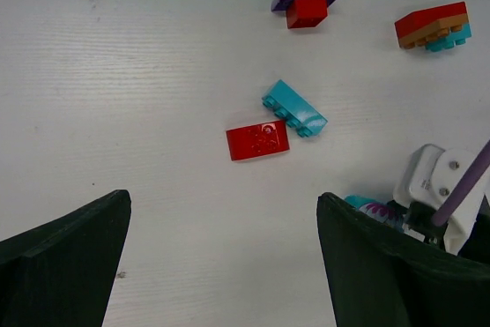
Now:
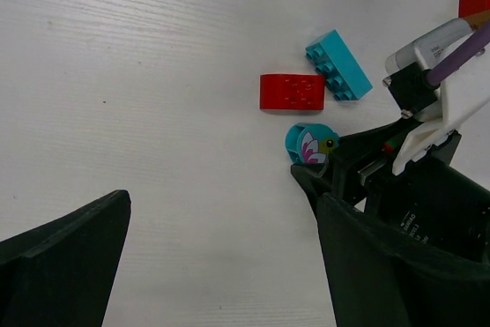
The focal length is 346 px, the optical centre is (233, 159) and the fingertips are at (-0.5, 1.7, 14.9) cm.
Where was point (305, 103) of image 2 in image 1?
[271, 147]
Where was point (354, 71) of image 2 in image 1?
[307, 111]
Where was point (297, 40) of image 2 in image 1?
[252, 91]
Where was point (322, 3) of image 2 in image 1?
[267, 56]
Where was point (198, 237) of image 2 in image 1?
[199, 286]
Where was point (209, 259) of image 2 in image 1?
[213, 305]
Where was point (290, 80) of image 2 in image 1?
[251, 131]
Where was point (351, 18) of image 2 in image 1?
[297, 63]
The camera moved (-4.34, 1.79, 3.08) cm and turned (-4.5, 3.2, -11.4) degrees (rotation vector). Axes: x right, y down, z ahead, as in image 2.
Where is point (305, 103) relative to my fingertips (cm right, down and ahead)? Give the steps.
Match in image 1: (271, 147)
Lens distortion: small
With the camera's turn undone = (271, 147) rotated by (4.5, -3.2, 11.4) degrees = (256, 126)
Parallax in x = 256 - 305 = -49 px
Pixels from centre = 256 - 233 = 23 px
Depth = (focal length · move right - pixels from centre · move ahead) / parallax = (346 · (-4.34) - 23 · 3.08) / (-49) = (-1501.64 - 70.84) / (-49) = -1572.48 / (-49) = 32.1 cm
Right of the camera = (x - centre x) · depth / focal length = (305 - 233) · 32.1 / 346 = 6.7 cm
Down from the camera = (y - centre y) · depth / focal length = (103 - 159) · 32.1 / 346 = -5.2 cm
From the fingertips = (right, down, depth) - fingertips = (6.7, -5.2, 32.1) - (-0.5, 1.7, 14.9) = (7.2, -6.9, 17.2) cm
Would closing now pinch that exact spot? no
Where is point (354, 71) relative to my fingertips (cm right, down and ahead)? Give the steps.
Match in image 1: (307, 111)
Lens distortion: small
With the camera's turn undone = (307, 111) rotated by (4.5, -3.2, 11.4) degrees = (299, 98)
Parallax in x = 299 - 354 = -55 px
Pixels from centre = 299 - 233 = 66 px
Depth = (focal length · move right - pixels from centre · move ahead) / parallax = (346 · (-4.34) - 66 · 3.08) / (-55) = (-1501.64 - 203.28) / (-55) = -1704.92 / (-55) = 31.0 cm
Right of the camera = (x - centre x) · depth / focal length = (354 - 233) · 31.0 / 346 = 10.8 cm
Down from the camera = (y - centre y) · depth / focal length = (71 - 159) · 31.0 / 346 = -7.9 cm
From the fingertips = (right, down, depth) - fingertips = (10.8, -7.9, 31.0) - (-0.5, 1.7, 14.9) = (11.3, -9.6, 16.1) cm
Would closing now pinch that exact spot? no
